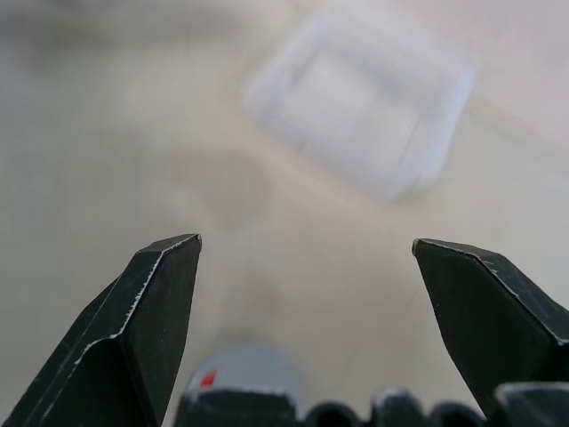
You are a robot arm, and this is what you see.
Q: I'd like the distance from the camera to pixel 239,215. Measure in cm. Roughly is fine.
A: ~18 cm.
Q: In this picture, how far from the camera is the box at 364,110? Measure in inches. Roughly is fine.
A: ~9 in.
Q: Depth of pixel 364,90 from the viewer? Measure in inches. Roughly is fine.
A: ~10 in.
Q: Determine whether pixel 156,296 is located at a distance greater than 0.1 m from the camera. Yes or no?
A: No.
